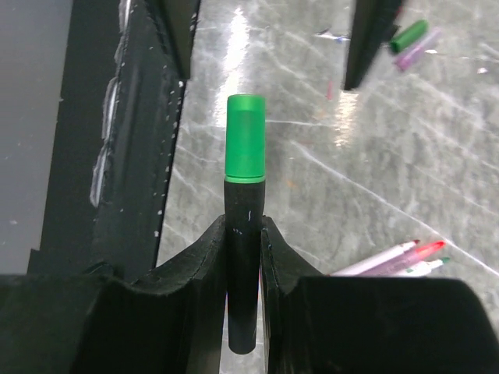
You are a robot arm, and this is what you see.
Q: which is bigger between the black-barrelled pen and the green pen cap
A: Going with the black-barrelled pen.
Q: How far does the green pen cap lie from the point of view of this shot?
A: It's roughly 11.3 centimetres from the lens.
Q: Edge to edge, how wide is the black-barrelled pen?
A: I'd say 1.4 centimetres.
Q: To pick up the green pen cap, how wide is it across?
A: About 1.5 centimetres, judging by the image.
